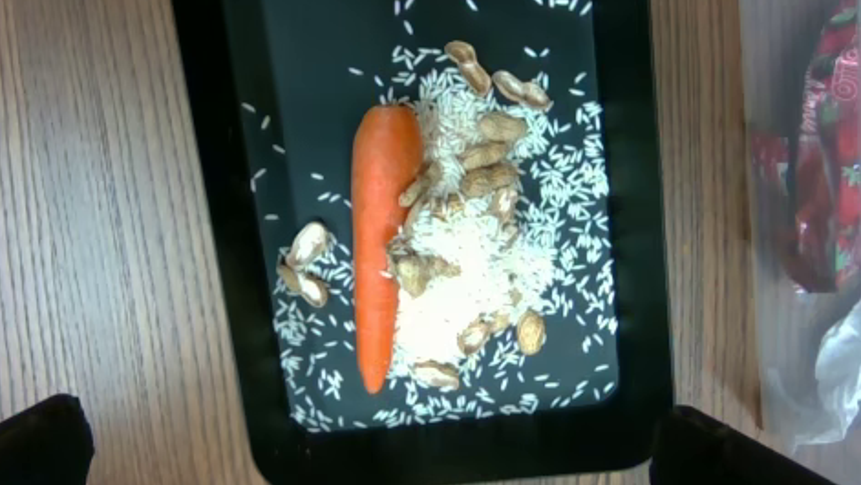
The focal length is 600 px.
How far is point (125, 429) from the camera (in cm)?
31.4
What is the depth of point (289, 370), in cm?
30.1
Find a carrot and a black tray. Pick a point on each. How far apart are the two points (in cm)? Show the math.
Carrot: pixel (390, 143), depth ~ 25.5 cm
Black tray: pixel (593, 438), depth ~ 29.5 cm
Offset in the image plane ~ 17.4 cm
Depth offset = 29.5 - 25.5 = 4.0 cm
Total distance = sqrt(offset in the image plane**2 + depth offset**2) = sqrt(17.4**2 + 4.0**2) = 17.9 cm
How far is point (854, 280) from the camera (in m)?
0.23
